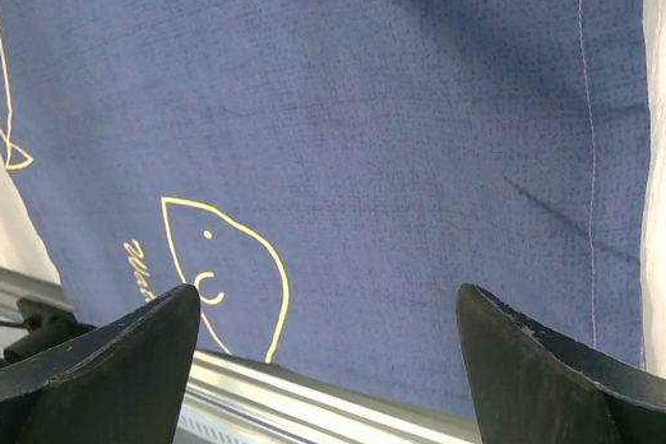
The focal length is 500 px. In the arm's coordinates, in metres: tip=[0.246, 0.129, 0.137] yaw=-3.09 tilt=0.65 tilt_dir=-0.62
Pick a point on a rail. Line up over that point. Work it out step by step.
Rail: at (340, 403)
Going straight down, the gripper lands at: (457, 165)
Error right in the picture ≈ -0.071 m
Error up in the picture ≈ -0.218 m
Picture right, in the arm's axes = (cos(yaw), sin(yaw)) = (cos(-3.09), sin(-3.09)) = (-0.999, -0.052)
Picture up, in the arm's axes = (-sin(yaw), cos(yaw)) = (0.052, -0.999)
Move = error right × picture right + error up × picture up = -0.071 × (-0.999, -0.052) + (-0.218) × (0.052, -0.999) = (0.060, 0.221) m
Goal = tip + move = (0.246, 0.129) + (0.060, 0.221) = (0.306, 0.350) m
Length of the move = √(0.060² + 0.221²) = 0.229 m
Lined up before moving (within 0.02 m)? 0.229 ≥ 0.02, so no
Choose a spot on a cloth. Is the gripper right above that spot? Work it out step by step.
Cloth: at (354, 79)
Going straight down, the gripper lands at: (457, 165)
Error right in the picture ≈ -0.057 m
Error up in the picture ≈ 0.034 m
Picture right, in the arm's axes = (cos(yaw), sin(yaw)) = (cos(-3.09), sin(-3.09)) = (-0.999, -0.052)
Picture up, in the arm's axes = (-sin(yaw), cos(yaw)) = (0.052, -0.999)
Move = error right × picture right + error up × picture up = -0.057 × (-0.999, -0.052) + 0.034 × (0.052, -0.999) = (0.059, -0.031) m
Goal = tip + move = (0.246, 0.129) + (0.059, -0.031) = (0.305, 0.098) m
Length of the move = √(0.059² + (-0.031)²) = 0.067 m
Lined up (within 0.02 m)? 0.067 ≥ 0.02, so no
